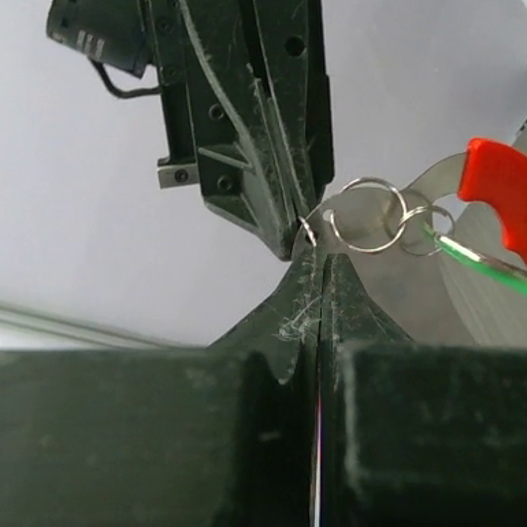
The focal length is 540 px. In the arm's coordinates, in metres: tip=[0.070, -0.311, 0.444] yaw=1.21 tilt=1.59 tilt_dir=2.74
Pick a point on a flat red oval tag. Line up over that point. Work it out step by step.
Flat red oval tag: at (360, 215)
Where the gripper would land: (399, 286)
Error right in the picture ≈ 0.007 m, after correcting for the viewing angle (in raw pixels, the point is left of the landing spot)
Error up in the picture ≈ 0.015 m
Picture right, in the arm's axes = (cos(yaw), sin(yaw)) = (cos(1.21), sin(1.21)) = (0.353, 0.936)
Picture up, in the arm's axes = (-sin(yaw), cos(yaw)) = (-0.936, 0.353)
Move = error right × picture right + error up × picture up = 0.007 × (0.353, 0.936) + 0.015 × (-0.936, 0.353) = (-0.012, 0.012) m
Target = tip + move = (0.070, -0.311) + (-0.012, 0.012) = (0.058, -0.299) m
Length of the move = √((-0.012)² + 0.012²) = 0.017 m
Already lined up (within 0.02 m)? 0.017 < 0.02, so yes
